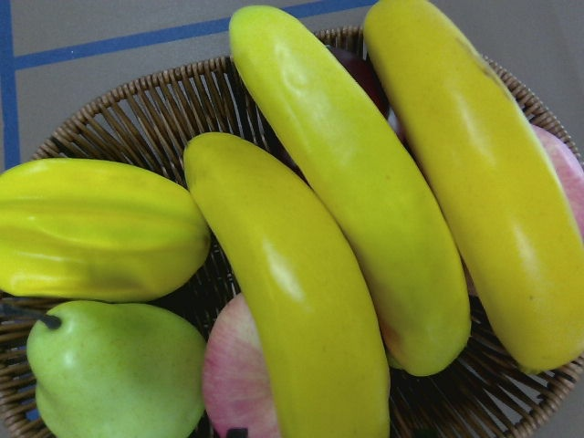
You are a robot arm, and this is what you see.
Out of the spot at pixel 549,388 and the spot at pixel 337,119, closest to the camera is the spot at pixel 337,119.
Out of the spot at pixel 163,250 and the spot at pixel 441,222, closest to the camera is the spot at pixel 441,222.
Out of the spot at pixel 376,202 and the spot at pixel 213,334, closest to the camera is the spot at pixel 376,202.
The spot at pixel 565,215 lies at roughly 13.0 centimetres from the camera.
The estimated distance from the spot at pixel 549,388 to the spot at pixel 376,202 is 12.8 centimetres.
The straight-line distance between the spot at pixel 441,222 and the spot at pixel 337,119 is 5.0 centimetres.
